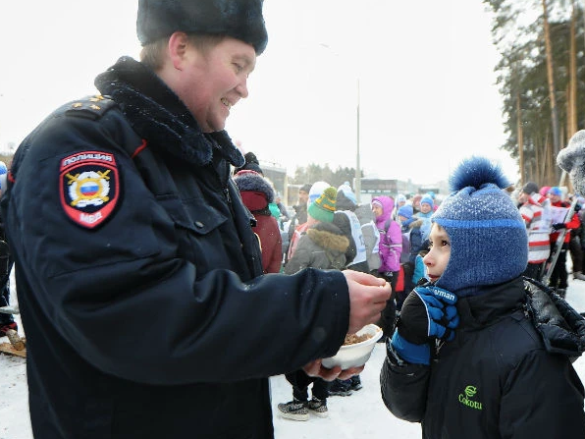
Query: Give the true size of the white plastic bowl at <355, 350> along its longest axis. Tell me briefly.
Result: Estimated 13.5 cm.
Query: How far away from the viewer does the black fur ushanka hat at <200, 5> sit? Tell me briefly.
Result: Depth: 109.4 cm.
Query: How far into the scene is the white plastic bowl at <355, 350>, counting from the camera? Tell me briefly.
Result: About 122.4 cm.
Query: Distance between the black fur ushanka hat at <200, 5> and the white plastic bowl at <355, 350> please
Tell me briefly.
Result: Somewhere around 75.4 cm.
